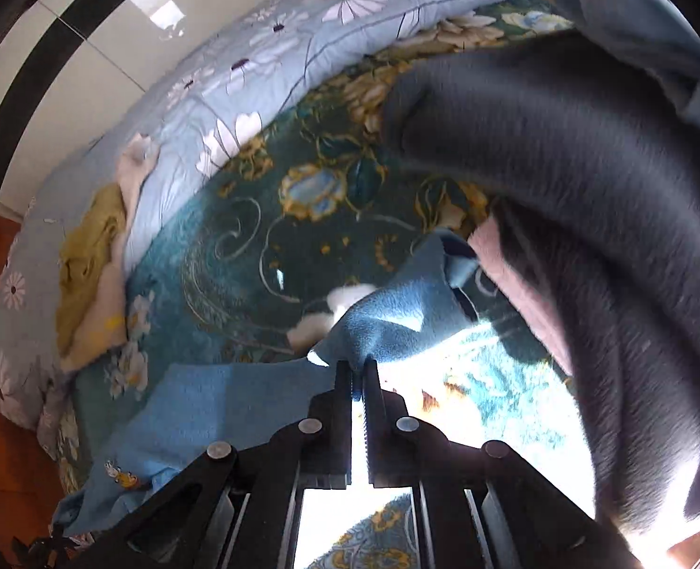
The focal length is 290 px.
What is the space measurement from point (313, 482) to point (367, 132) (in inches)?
11.53

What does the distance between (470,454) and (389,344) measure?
0.062 m

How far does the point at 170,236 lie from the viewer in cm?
36.5

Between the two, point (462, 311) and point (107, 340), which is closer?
point (462, 311)

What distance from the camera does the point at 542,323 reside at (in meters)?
0.133

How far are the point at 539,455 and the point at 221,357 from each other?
11.11 inches

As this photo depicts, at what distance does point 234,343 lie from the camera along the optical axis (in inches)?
10.32

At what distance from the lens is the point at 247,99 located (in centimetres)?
32.2

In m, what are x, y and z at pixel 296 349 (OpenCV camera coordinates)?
(-0.044, 0.053, 0.232)

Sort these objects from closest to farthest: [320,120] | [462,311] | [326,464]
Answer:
1. [326,464]
2. [462,311]
3. [320,120]

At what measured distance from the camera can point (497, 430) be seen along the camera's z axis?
0.144 meters

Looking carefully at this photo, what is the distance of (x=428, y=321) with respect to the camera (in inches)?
4.66

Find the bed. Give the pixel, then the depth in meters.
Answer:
(306, 234), 0.262 meters

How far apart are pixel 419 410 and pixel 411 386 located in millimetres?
17

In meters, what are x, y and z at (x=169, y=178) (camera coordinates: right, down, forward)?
(-0.271, -0.161, 0.355)

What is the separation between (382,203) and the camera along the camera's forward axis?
0.776 feet

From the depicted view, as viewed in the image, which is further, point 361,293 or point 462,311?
point 361,293

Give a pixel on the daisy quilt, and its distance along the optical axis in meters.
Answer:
[268,55], 0.332 meters

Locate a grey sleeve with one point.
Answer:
[589,196]

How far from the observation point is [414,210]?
221 mm
